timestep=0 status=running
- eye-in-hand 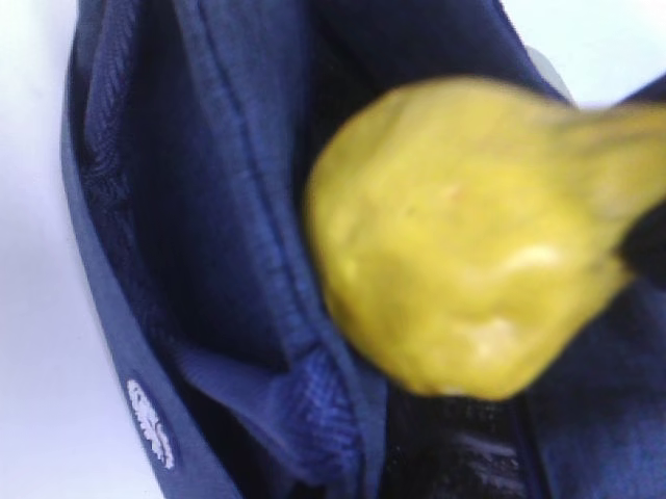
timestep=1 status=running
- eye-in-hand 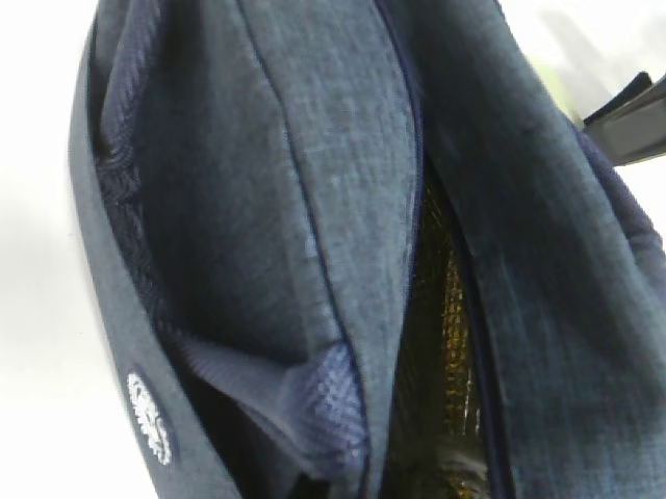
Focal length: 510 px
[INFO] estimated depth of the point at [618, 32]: 0.448 m
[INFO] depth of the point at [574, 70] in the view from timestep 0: 0.417 m
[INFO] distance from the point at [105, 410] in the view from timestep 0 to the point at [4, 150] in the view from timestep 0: 0.154 m
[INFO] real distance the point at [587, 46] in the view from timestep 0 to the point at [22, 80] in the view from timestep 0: 0.416 m
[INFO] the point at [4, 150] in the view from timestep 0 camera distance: 0.287 m
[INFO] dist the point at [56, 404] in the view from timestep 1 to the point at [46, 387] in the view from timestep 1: 0.010 m
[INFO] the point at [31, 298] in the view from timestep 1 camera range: 0.272 m
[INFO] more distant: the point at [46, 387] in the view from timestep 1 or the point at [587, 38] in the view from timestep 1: the point at [587, 38] in the view from timestep 1
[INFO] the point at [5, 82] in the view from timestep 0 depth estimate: 0.297 m
